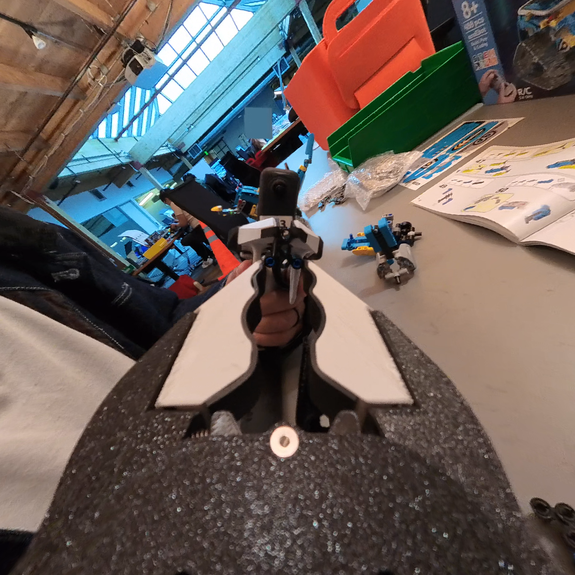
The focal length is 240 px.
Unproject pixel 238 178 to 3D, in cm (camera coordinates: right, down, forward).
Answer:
(-63.1, -140.7, 310.9)

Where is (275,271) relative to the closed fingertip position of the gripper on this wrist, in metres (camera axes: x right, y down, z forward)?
(-0.010, 0.001, 0.067)

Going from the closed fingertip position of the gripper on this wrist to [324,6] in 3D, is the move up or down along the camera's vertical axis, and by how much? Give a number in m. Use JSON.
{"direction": "up", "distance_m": 5.695}

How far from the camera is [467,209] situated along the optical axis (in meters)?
0.28

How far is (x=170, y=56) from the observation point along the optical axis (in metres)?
4.70

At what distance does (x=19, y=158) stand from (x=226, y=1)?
457.4 centimetres

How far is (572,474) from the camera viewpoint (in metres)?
0.12

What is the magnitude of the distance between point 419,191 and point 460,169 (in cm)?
5.7

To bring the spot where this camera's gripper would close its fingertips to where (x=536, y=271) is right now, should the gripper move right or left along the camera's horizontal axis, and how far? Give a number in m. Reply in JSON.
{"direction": "right", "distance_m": 0.206}

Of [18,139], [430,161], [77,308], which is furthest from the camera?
[18,139]

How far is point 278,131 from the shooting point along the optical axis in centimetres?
300.0

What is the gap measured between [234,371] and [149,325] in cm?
34.1

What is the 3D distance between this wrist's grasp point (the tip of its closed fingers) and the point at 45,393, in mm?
252

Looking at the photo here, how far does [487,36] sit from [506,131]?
15.0cm

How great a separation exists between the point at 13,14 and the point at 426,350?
16.347 ft

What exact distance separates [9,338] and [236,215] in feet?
4.43

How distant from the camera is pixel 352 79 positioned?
0.61 m

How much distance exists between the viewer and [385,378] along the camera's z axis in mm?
69

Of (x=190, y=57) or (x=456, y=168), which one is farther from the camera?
(x=190, y=57)

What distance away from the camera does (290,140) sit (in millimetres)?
2825

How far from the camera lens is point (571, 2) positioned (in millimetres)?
265

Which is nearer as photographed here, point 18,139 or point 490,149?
point 490,149

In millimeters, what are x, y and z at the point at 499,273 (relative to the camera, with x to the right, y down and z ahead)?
(191, -12, 217)

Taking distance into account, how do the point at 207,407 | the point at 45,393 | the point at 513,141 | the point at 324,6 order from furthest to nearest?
the point at 324,6 → the point at 513,141 → the point at 45,393 → the point at 207,407

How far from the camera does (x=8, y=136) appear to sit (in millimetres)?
3573

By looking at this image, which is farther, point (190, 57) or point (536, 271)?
point (190, 57)

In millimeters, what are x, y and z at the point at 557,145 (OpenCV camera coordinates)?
(295, -155, 264)
